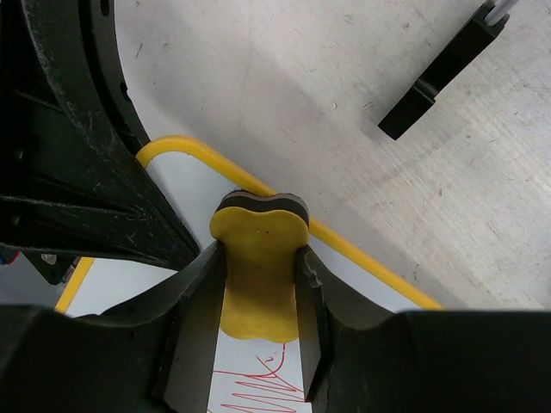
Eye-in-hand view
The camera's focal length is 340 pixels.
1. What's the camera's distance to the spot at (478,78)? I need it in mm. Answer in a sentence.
In camera coordinates, the spot at (478,78) has a depth of 176 millimetres.
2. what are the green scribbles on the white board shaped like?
the scribbles are actually red, and they look like loose zigzag lines.
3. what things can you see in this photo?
a yellow and black eraser-like object between dark gripper fingers, a white board with a yellow edge and red scribbles, some black parts, and a scuffed grey surface.
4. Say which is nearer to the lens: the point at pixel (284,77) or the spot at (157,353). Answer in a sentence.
In the depth comparison of the point at pixel (284,77) and the spot at (157,353), the closer one is the spot at (157,353).
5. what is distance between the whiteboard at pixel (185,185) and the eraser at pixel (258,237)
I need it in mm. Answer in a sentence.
The distance separating the whiteboard at pixel (185,185) and the eraser at pixel (258,237) is roughly 39 millimetres.
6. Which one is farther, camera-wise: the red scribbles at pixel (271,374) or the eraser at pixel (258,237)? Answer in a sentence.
Comparing the red scribbles at pixel (271,374) with the eraser at pixel (258,237), the object at greater depth is the red scribbles.
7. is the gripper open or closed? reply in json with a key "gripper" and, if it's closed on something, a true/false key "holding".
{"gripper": "closed", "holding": true}
